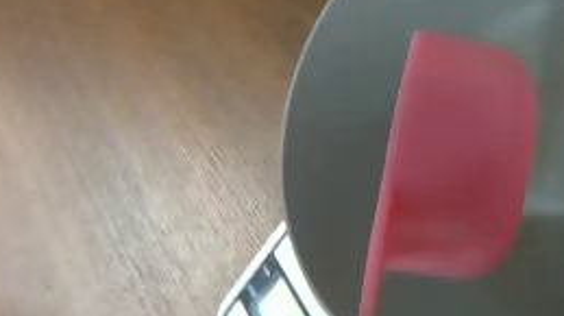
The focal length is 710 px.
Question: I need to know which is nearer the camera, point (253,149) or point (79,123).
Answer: point (253,149)

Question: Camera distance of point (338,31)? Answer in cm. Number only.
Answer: 19.0

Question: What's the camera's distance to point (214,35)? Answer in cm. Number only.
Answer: 36.0

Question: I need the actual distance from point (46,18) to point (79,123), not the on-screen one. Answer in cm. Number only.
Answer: 10.1

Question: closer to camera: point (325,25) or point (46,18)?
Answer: point (325,25)

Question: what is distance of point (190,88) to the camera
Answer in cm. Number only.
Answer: 36.0

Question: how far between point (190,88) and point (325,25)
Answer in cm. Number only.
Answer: 18.1

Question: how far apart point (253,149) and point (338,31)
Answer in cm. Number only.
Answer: 13.5

